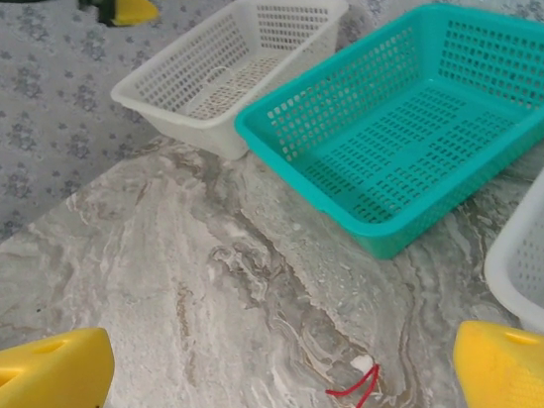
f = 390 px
[request] If I'm looking through this camera, how far away is the spot at pixel [7, 227]? Roughly is fine.
[reply] approximately 66 centimetres
[request] Does the spot at pixel [433, 109] fall at a range of less than 30 centimetres from the camera? (Y/N)
[reply] N
[request] For my depth test, please say which of the spot at pixel [263, 281] and the spot at pixel [357, 370] is the farther object.
[reply] the spot at pixel [263, 281]
